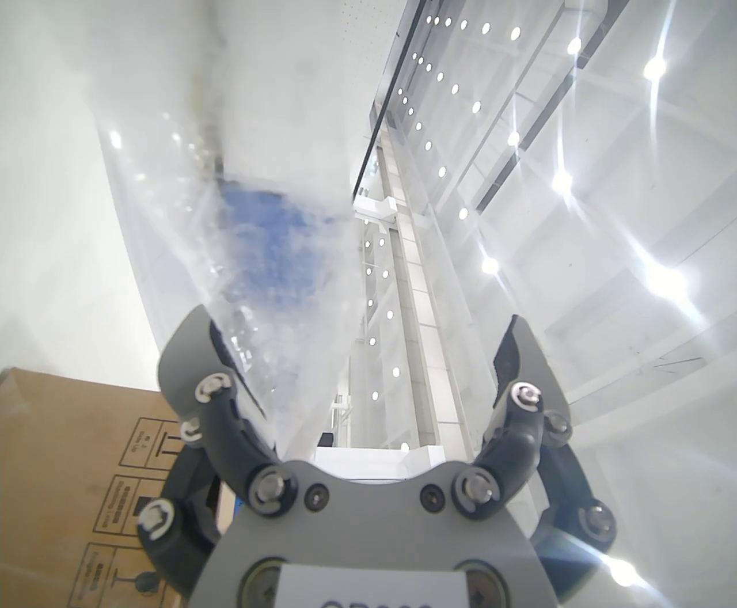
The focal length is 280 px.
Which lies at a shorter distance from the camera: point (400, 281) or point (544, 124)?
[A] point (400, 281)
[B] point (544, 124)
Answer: B
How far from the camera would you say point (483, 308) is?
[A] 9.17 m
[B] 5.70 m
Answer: B
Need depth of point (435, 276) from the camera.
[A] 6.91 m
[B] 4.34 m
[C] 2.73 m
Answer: A
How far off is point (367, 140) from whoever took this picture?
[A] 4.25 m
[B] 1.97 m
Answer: B
